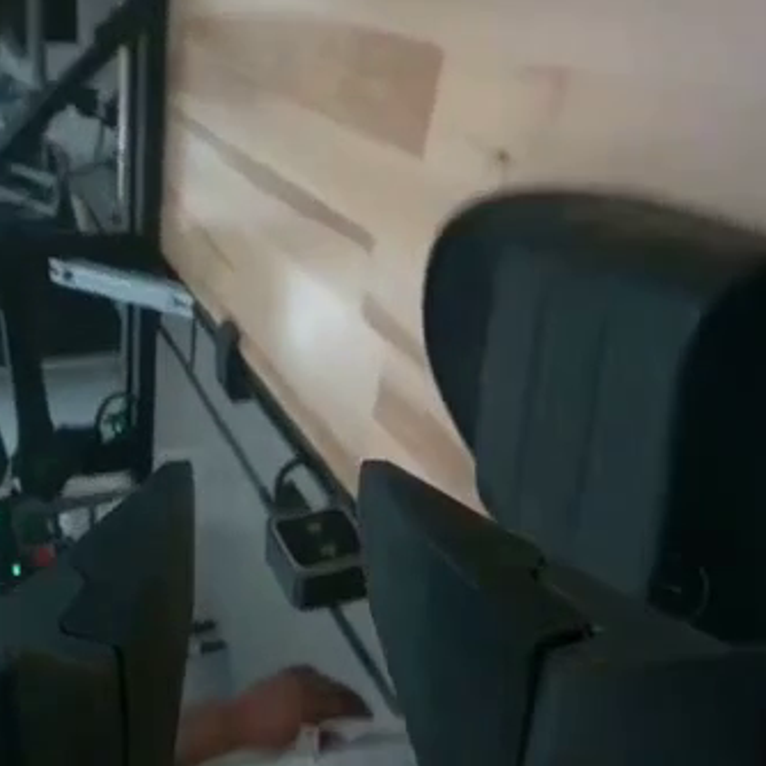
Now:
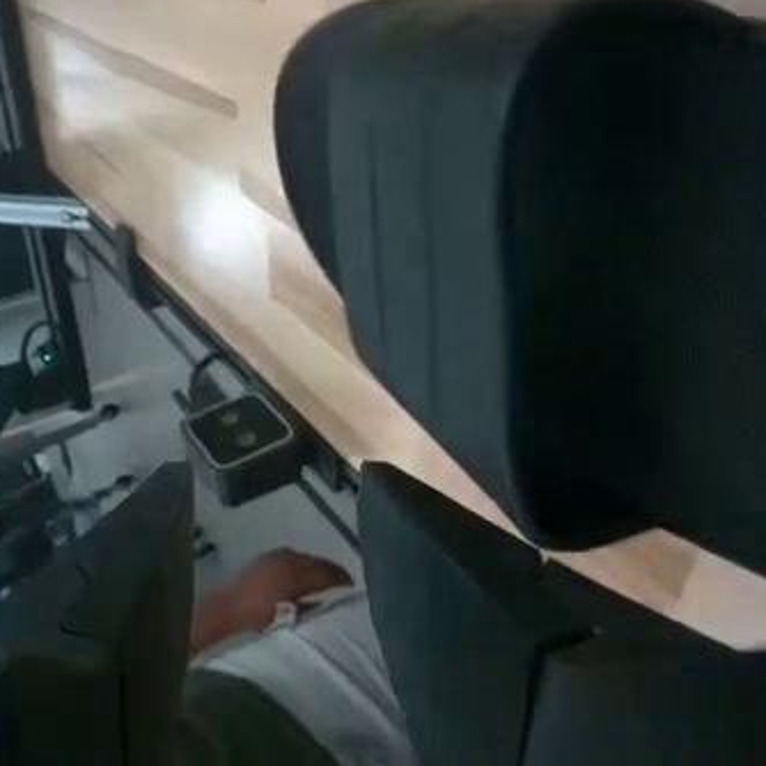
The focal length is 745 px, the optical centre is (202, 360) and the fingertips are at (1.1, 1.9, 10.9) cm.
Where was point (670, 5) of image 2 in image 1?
out of view
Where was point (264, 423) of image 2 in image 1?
[345, 537]
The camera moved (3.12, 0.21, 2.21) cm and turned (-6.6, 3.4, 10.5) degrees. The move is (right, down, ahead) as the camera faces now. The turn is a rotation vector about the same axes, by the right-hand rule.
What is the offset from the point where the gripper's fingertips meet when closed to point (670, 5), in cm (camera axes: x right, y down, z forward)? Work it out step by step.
In image 1: out of view, so can't triangulate
Estimated depth ~ 11.4 cm
Right of the camera ~ 7.3 cm
Down from the camera ~ -5.5 cm
From the fingertips = (right, down, depth) - fingertips = (7.3, -5.5, 11.4) - (1.1, 1.9, 10.9) = (6.2, -7.4, 0.5) cm
Would the fingertips close on that exact spot? no
